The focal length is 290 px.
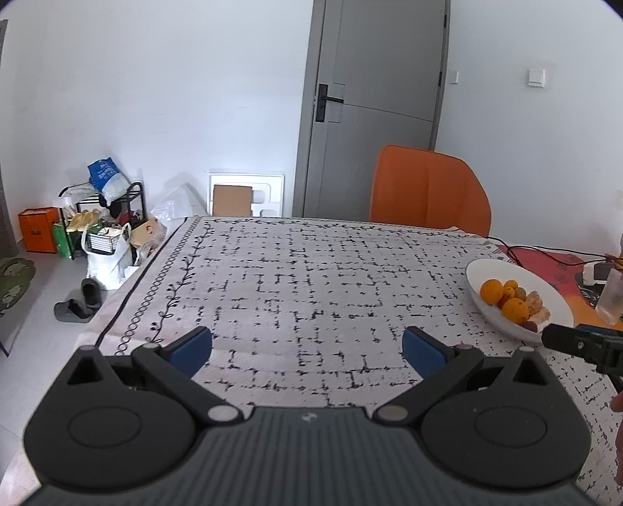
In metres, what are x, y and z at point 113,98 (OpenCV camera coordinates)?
(-1.226, -1.009, 1.288)

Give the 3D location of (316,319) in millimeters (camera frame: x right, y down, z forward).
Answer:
(7, 67, 322)

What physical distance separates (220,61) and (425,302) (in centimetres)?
165.1

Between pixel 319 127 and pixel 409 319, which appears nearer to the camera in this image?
pixel 409 319

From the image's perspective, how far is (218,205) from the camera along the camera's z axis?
1672mm

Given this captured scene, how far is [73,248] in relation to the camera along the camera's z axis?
5.073ft

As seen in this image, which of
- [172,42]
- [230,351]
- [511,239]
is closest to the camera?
[230,351]

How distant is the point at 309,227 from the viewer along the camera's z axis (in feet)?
1.794

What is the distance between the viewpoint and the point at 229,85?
138.9cm

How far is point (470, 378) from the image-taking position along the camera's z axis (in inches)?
3.00

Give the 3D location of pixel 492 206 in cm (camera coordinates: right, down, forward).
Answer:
(86.0, -25.5, 115.5)

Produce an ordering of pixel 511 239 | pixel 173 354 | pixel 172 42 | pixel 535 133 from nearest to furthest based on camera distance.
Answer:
pixel 173 354 → pixel 535 133 → pixel 511 239 → pixel 172 42

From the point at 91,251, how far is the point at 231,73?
1.286 meters

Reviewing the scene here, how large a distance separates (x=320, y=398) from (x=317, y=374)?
28 mm

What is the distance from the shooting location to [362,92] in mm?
1472

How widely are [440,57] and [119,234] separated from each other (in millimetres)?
2179

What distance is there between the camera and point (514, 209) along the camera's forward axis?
3.303ft

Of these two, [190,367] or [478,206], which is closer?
[190,367]

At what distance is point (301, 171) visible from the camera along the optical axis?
1676 millimetres

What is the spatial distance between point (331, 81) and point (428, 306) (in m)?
1.518

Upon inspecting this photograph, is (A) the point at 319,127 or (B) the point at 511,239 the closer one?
(B) the point at 511,239

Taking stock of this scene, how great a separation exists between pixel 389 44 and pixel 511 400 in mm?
1878

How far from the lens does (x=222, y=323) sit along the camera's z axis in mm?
296
